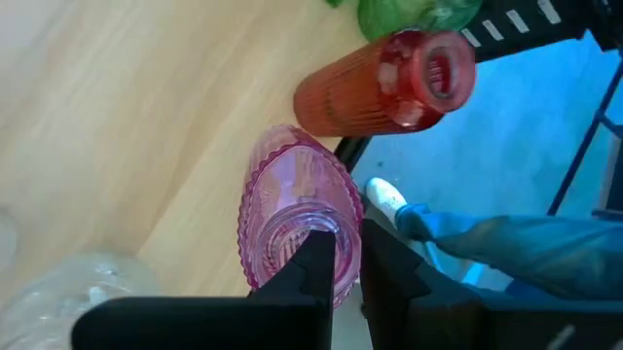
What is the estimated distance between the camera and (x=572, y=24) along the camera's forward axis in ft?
1.474

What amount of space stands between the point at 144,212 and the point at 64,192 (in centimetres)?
4.7

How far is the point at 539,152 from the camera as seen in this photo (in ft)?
5.594

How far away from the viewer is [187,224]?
8.88 inches

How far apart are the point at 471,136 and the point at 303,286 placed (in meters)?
1.648

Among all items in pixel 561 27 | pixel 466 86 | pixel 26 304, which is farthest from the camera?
pixel 561 27

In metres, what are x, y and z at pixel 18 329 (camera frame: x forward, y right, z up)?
(0.198, -0.187, -0.096)

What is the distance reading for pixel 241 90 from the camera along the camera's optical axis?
0.758 feet

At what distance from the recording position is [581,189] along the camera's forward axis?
1840 mm

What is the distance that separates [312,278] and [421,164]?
142.6cm

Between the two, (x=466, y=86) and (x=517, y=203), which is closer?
(x=466, y=86)

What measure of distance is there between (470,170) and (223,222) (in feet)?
5.045

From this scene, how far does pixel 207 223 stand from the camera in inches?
9.09

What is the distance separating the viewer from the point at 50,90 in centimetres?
18.7

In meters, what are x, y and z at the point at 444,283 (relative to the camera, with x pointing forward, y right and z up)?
(0.064, 0.027, -0.022)

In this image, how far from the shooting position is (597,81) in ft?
6.009

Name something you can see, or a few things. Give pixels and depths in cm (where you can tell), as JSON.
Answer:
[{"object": "ribbed pink vase", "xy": [292, 209], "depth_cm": 12.0}, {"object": "red vase", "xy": [384, 83], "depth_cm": 15.1}, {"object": "clear cut-glass vase", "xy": [68, 287]}]

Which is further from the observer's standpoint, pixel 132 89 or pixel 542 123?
pixel 542 123
